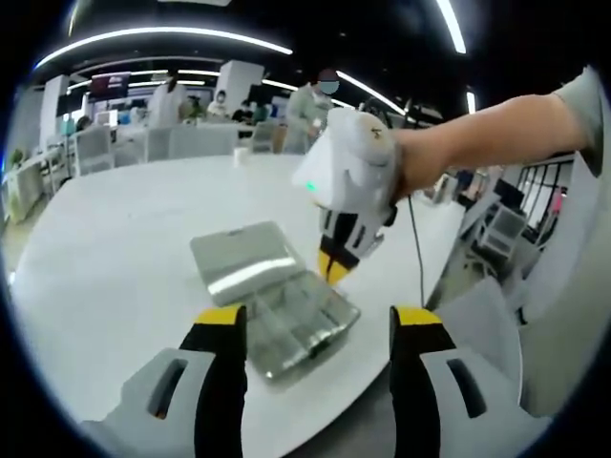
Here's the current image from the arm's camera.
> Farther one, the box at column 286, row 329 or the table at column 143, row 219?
The table
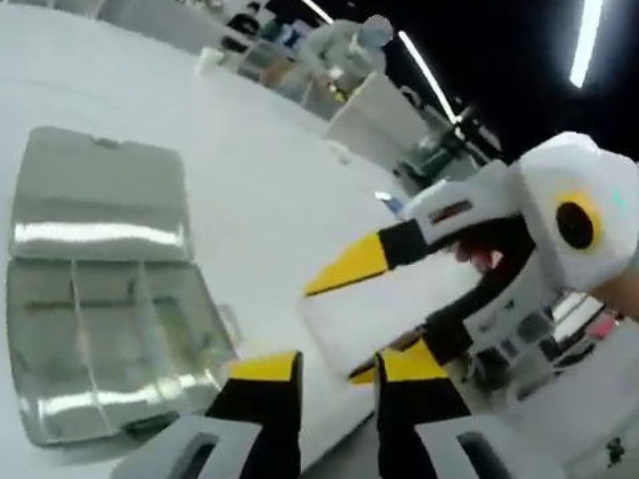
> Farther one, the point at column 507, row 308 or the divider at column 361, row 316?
The divider at column 361, row 316
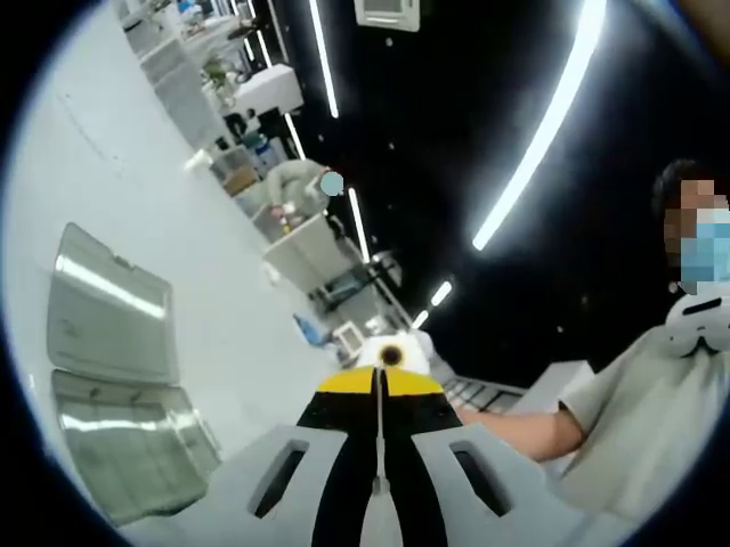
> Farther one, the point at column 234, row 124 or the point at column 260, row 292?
The point at column 234, row 124
